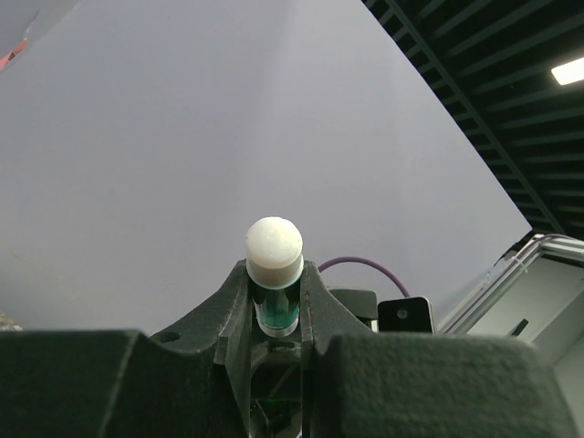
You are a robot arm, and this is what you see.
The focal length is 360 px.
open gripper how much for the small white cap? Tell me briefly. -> The width of the small white cap is 0.017 m.
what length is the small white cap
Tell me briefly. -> Judging from the image, the small white cap is about 0.025 m long.
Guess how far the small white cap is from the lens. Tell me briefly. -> The small white cap sits 0.115 m from the camera.
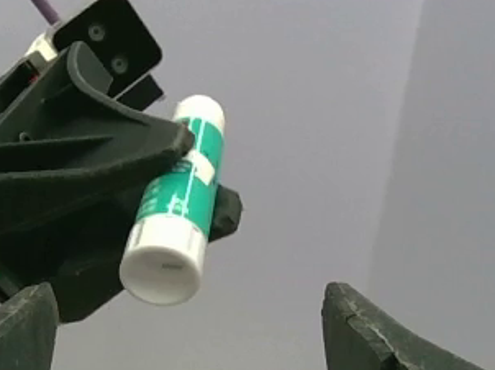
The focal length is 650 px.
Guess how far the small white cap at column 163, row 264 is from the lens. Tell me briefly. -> The small white cap at column 163, row 264 sits 0.149 m from the camera.
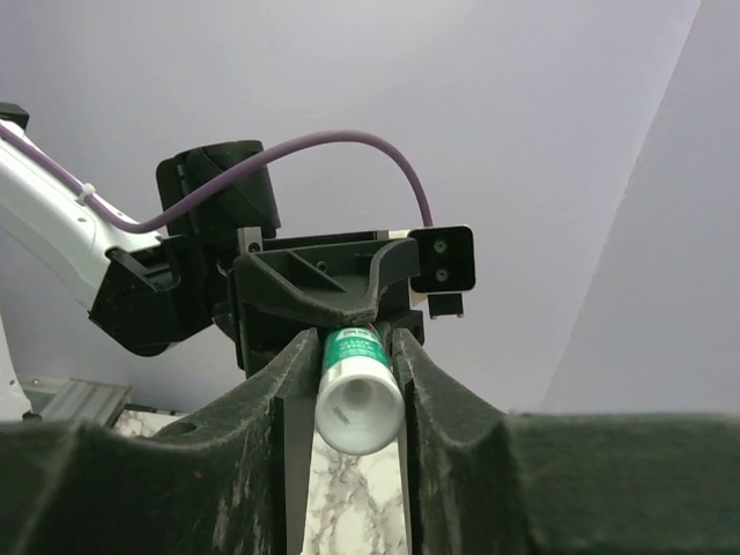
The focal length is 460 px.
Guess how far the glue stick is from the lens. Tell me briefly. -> The glue stick sits 0.106 m from the camera.
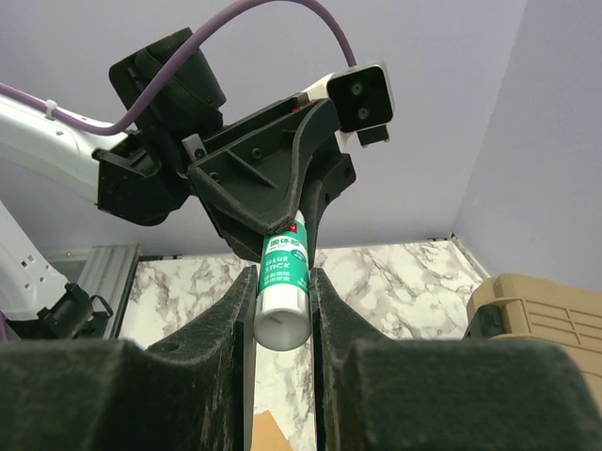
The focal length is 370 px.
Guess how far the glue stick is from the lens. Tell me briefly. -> The glue stick sits 0.116 m from the camera.
